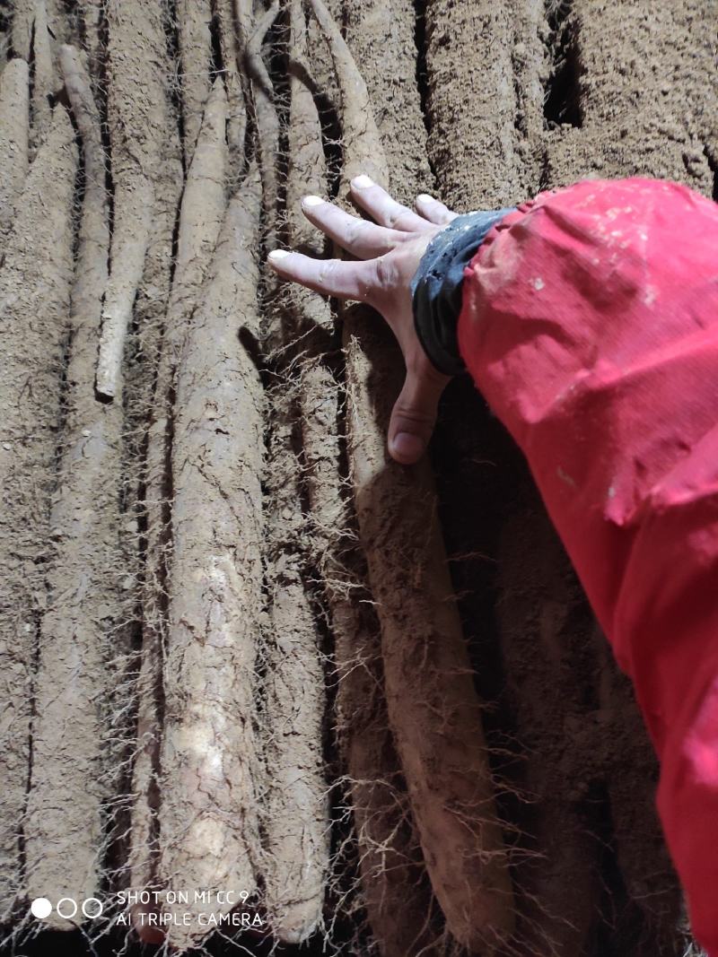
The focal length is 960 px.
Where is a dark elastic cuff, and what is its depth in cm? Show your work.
Location: (446, 285)
Edge pixels: (431, 361), (468, 213)
Apparent span = √((468 − 431)² + (361 − 213)²) = 153 px
Actual span ≈ 8.9 cm
Distance from the camera = focal length × actual span ÷ apparent span = 960 × 8.9 ÷ 153 = 55.8 cm
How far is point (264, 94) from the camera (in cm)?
78.4
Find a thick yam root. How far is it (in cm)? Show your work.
Location: (290, 620)
Edge pixels: (297, 4), (297, 942)
Apparent span = 942 − 4 = 938 px
Actual span ≈ 61.6 cm
Distance from the camera = focal length × actual span ÷ apparent span = 960 × 61.6 ÷ 938 = 63.0 cm
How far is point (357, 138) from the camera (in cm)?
70.3
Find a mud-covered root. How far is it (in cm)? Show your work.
Location: (79, 569)
Edge pixels: (65, 925), (79, 60)
Apparent span = √((79 − 65)² + (925 − 60)²) = 865 px
Actual span ≈ 60.8 cm
Distance from the camera = focal length × actual span ÷ apparent span = 960 × 60.8 ÷ 865 = 67.5 cm
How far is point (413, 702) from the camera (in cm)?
57.0
